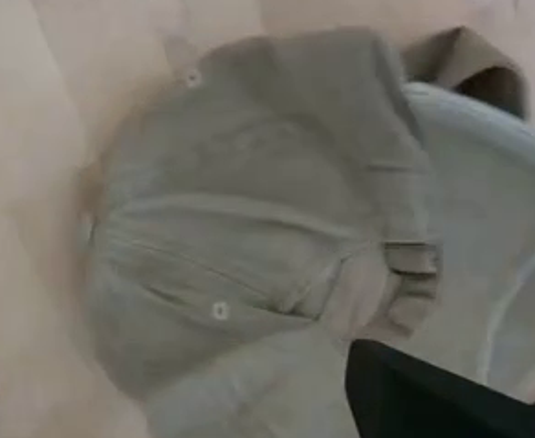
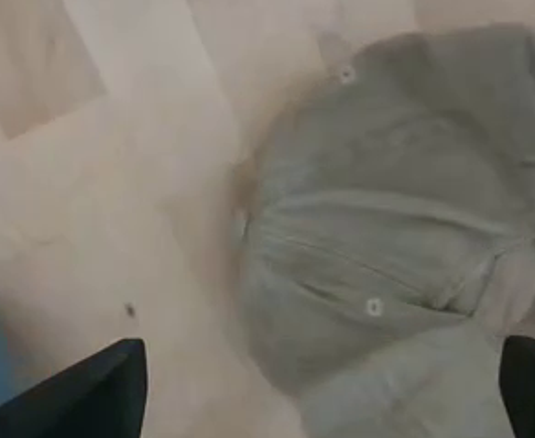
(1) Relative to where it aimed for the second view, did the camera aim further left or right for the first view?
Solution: right
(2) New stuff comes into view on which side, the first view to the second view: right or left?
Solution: left
